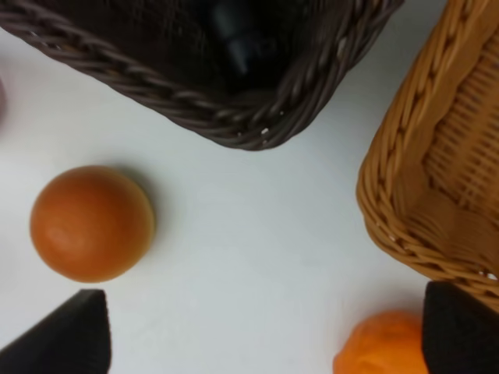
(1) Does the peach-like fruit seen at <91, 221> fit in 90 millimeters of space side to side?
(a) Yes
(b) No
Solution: a
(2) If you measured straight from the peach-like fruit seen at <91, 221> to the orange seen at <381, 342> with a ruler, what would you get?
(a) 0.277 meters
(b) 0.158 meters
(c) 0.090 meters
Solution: b
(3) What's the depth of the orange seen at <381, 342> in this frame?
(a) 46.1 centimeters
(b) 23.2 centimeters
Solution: b
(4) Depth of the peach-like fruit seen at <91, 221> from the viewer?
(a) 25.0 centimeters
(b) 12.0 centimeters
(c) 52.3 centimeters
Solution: a
